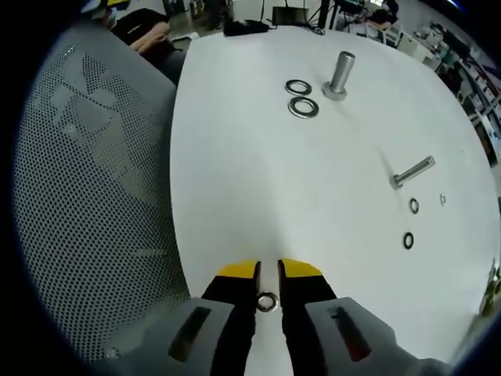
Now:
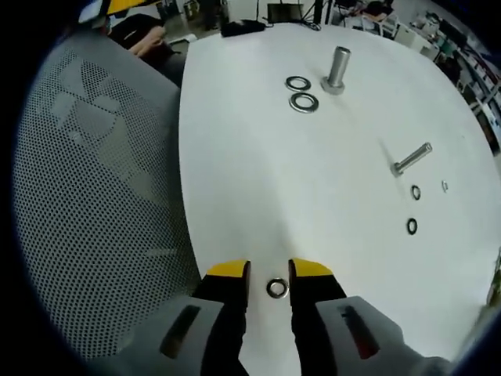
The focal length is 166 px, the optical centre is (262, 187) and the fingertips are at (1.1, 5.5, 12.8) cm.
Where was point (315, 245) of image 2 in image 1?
[310, 251]
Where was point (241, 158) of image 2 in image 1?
[235, 161]
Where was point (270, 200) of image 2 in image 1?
[264, 205]
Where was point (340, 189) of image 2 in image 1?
[338, 200]
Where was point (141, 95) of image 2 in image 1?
[138, 91]
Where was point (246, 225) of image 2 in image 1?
[238, 229]
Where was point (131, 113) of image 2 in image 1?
[127, 109]
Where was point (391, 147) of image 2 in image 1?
[391, 158]
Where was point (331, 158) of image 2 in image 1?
[330, 167]
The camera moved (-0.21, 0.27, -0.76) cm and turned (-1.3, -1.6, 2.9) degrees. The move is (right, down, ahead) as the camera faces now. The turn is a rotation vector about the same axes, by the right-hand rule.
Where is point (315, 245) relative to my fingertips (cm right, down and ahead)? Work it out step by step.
Same point in image 1: (310, 251)
Lens distortion: small
Corrected for the turn = (310, 251) rotated by (1.3, 1.6, -2.9) degrees = (318, 245)
Shift in x = 318 - 315 = 3 px, too small to triangulate
Depth ≈ 13.2 cm
Right of the camera ≈ 4.6 cm
Down from the camera ≈ 5.0 cm
From the fingertips = (right, down, depth) - fingertips = (4.6, 5.0, 13.2) - (1.1, 5.5, 12.8) = (3.5, -0.5, 0.4) cm
Between the fingers? maybe
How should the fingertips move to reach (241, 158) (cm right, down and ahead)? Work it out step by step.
Same point in image 1: (235, 161)
Lens distortion: small
Corrected for the turn = (235, 161) rotated by (1.3, 1.6, -2.9) degrees = (238, 159)
Shift in x = 238 - 241 = -3 px, too small to triangulate
Depth ≈ 16.2 cm
Right of the camera = (x - centre x) · depth / focal length = (241 - 262) · 16.2 / 166 = -2.0 cm
Down from the camera = (y - centre y) · depth / focal length = (158 - 187) · 16.2 / 166 = -2.8 cm
From the fingertips = (right, down, depth) - fingertips = (-2.0, -2.8, 16.2) - (1.1, 5.5, 12.8) = (-3.1, -8.3, 3.4) cm
Between the fingers? no
